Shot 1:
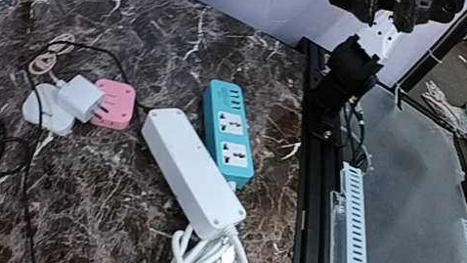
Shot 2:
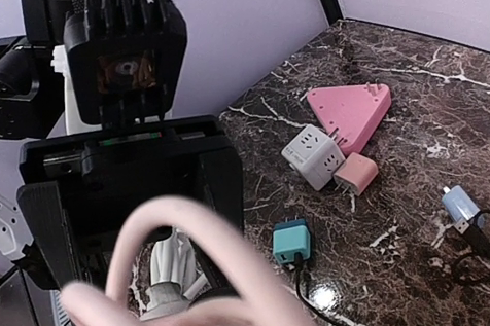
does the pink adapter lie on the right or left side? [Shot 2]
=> Right
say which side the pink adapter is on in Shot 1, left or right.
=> Left
